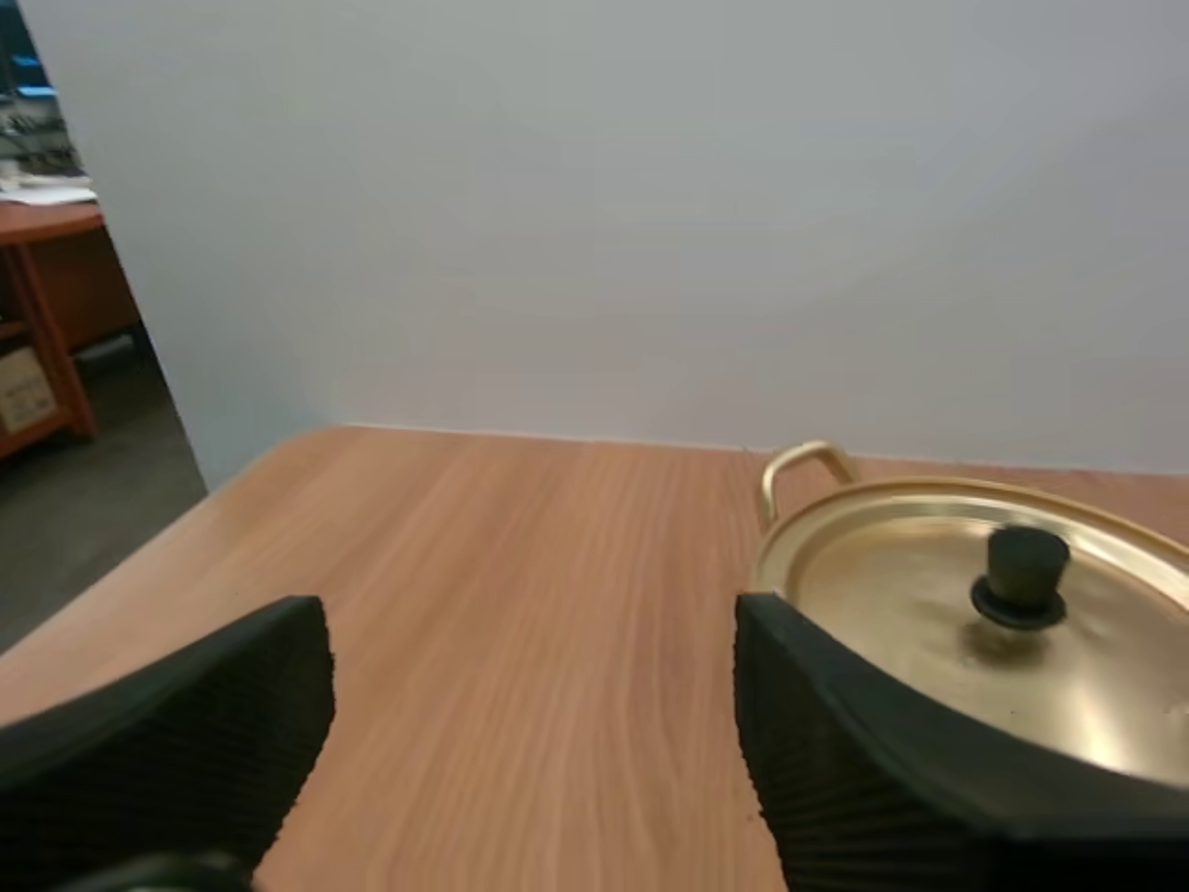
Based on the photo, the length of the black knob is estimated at thirty-two millimetres.
